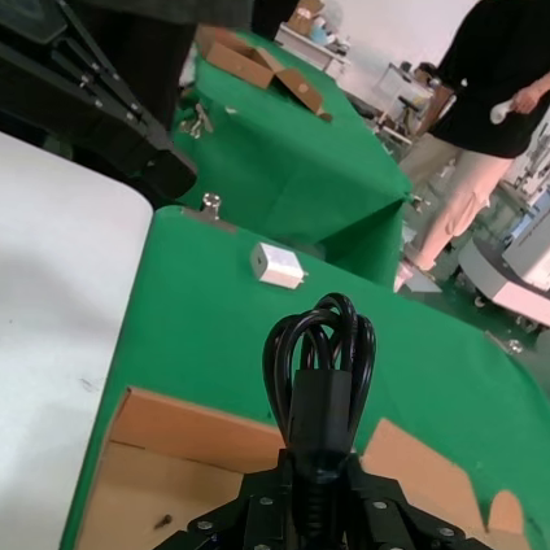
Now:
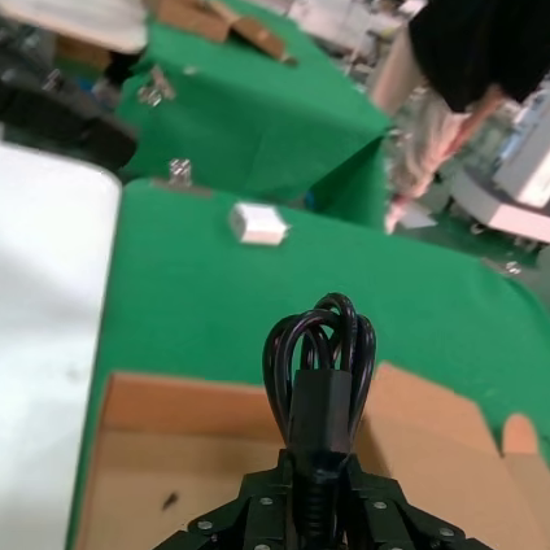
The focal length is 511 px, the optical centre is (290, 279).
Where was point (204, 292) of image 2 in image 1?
[219, 323]
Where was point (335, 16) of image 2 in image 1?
[370, 78]
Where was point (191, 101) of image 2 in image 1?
[227, 140]
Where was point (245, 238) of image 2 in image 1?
[265, 277]
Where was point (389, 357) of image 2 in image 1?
[388, 414]
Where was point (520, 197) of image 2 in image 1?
[526, 278]
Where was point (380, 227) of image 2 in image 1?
[389, 285]
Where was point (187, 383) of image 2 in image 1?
[198, 408]
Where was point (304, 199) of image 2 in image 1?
[318, 247]
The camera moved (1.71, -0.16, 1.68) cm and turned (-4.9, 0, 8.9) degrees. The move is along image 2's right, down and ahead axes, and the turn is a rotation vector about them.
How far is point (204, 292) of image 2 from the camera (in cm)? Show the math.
Same point in image 1: (219, 323)
Lens distortion: small
Without the rotation = (219, 323) rotated by (4.9, 0, -8.9) degrees = (224, 290)
Shift in x = 224 - 204 = 20 px
Pixels from centre = 224 - 290 = -66 px
Depth = (focal length * move right - pixels from centre * move ahead) / shift = (511 * 1.71 - (-66) * 1.68) / 20 = (873.81 - (-110.88)) / 20 = 984.69 / 20 = 49.2 cm
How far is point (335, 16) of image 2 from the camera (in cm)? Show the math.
Same point in image 1: (370, 78)
Lens distortion: small
Without the rotation = (370, 78) rotated by (4.9, 0, -8.9) degrees = (336, 15)
Shift in x = 336 - 335 = 1 px, too small to triangulate
Estimated depth: about 508.2 cm
